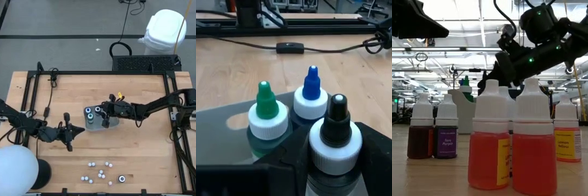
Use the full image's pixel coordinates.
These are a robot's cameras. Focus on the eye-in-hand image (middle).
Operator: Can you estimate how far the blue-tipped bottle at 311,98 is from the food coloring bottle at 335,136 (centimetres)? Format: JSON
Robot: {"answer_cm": 5.3}
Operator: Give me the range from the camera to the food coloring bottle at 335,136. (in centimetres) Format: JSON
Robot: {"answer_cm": 8.1}
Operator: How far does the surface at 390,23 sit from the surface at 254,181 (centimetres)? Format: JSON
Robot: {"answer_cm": 55.7}
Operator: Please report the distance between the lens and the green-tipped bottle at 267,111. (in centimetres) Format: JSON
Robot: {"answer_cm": 12.0}
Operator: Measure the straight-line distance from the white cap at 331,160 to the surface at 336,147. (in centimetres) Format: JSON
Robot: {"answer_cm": 0.6}
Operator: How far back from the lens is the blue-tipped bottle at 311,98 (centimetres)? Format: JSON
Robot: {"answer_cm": 13.0}
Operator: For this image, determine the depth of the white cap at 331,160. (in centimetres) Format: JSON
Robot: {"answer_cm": 8.1}
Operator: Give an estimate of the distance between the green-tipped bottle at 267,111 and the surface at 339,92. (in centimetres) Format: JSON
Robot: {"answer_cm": 19.9}
